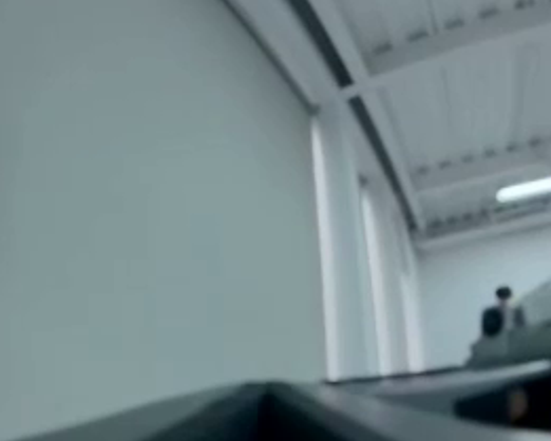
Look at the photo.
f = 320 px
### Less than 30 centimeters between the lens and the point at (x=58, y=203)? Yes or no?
No

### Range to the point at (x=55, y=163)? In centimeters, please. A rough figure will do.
Around 46 centimeters

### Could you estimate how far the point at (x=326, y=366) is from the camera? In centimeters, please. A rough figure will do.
Around 126 centimeters

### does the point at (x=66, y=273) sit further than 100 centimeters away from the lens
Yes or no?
No

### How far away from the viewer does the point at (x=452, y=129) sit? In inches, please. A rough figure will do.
Around 97 inches

